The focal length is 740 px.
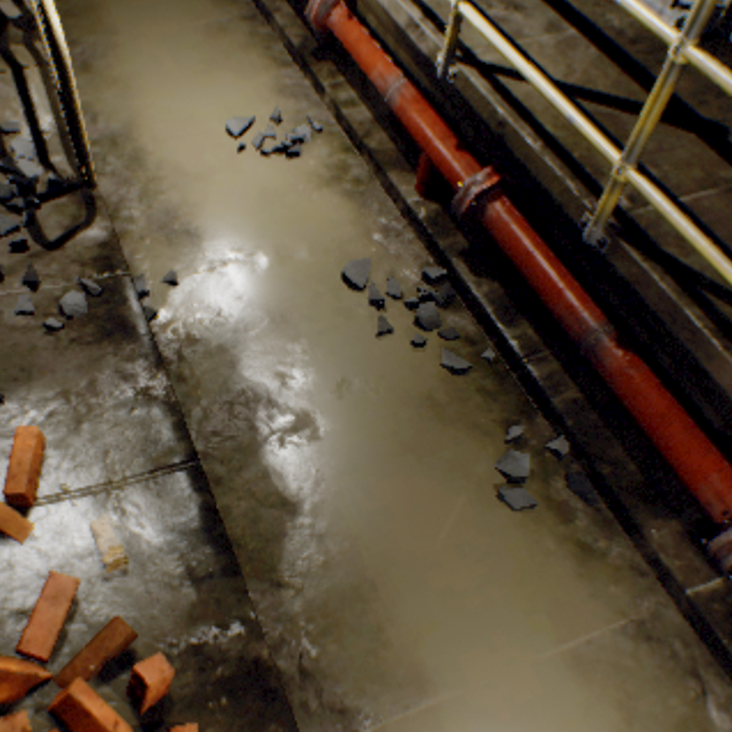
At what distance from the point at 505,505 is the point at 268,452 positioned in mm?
1099

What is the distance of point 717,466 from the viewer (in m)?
3.01

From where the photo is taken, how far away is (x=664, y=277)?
9.67 ft

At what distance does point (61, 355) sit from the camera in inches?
134

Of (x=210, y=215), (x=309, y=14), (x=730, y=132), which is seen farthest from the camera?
(x=309, y=14)

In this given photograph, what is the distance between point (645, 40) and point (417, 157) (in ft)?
4.18

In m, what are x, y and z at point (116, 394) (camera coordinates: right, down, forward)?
(-1.19, 0.14, 3.33)

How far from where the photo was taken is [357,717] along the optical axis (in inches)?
108

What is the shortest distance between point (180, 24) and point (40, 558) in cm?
442

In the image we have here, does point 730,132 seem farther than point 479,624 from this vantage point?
Yes

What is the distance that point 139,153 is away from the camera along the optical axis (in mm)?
4633

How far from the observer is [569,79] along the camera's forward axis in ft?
12.2

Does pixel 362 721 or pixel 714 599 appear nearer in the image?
pixel 362 721

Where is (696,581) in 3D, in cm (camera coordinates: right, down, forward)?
(131, 88, 315)

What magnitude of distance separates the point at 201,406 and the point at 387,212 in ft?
5.76

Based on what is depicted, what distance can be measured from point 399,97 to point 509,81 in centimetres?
88

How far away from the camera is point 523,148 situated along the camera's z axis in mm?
3433

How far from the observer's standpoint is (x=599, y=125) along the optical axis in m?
3.52

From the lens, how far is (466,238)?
4.25 meters

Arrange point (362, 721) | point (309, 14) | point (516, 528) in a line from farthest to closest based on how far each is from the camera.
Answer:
point (309, 14), point (516, 528), point (362, 721)

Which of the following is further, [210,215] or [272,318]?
[210,215]

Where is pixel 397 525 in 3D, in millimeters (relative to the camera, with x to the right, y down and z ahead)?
(115, 712, 3258)

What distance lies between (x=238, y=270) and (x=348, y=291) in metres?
0.63
